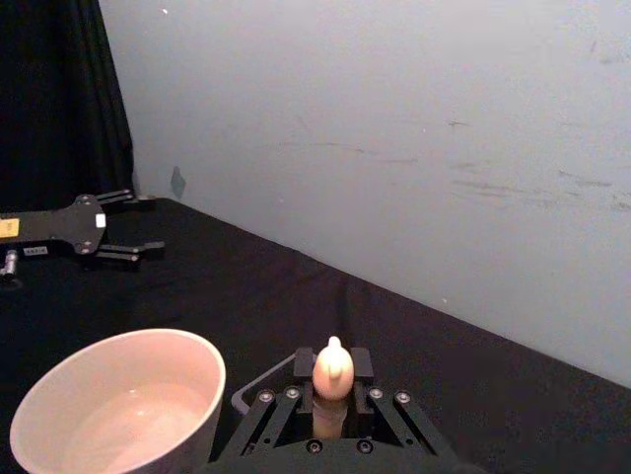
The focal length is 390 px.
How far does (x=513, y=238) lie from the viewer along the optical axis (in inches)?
15.50

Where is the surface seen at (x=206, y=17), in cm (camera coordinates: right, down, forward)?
(-17.1, -35.1, 61.4)

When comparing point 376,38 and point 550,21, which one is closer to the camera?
point 550,21

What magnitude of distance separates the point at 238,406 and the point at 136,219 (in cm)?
54.5

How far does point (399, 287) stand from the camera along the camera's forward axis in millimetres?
512

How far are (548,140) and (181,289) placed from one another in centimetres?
45.8

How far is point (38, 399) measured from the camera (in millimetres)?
259

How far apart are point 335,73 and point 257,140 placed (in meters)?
0.188

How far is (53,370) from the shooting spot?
27.8 centimetres

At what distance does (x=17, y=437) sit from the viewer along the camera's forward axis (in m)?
0.228

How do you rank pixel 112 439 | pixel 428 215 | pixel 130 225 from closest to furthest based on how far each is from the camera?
1. pixel 112 439
2. pixel 428 215
3. pixel 130 225

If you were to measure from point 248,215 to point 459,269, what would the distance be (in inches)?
15.30

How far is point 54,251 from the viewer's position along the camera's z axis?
358 millimetres

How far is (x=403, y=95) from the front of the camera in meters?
0.428

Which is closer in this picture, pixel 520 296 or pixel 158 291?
pixel 520 296

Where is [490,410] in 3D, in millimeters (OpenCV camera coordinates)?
(155, 152, 339)

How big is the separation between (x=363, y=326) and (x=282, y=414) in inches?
13.01

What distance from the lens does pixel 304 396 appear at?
0.138m

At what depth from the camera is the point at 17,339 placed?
1.419ft

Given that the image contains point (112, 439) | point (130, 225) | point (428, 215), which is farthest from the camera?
point (130, 225)

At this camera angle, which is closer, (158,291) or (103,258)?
(103,258)

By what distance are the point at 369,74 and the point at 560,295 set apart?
0.312 m

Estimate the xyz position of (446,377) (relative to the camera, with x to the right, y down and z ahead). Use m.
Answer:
(0.128, 0.135, 0.373)
